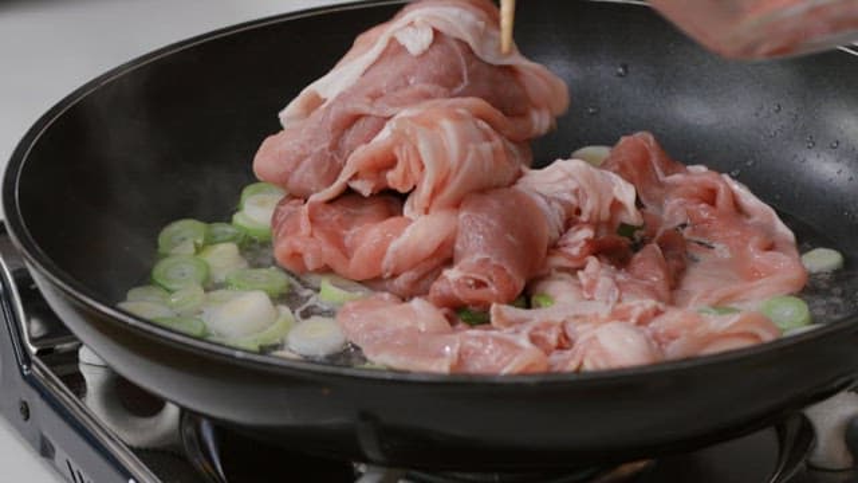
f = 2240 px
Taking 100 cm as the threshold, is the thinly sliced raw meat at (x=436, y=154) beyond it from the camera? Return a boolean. false
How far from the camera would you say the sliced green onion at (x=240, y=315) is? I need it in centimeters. 69.8
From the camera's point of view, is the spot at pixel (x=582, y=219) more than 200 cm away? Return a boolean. false
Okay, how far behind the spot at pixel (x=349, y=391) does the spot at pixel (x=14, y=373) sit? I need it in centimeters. 12.9
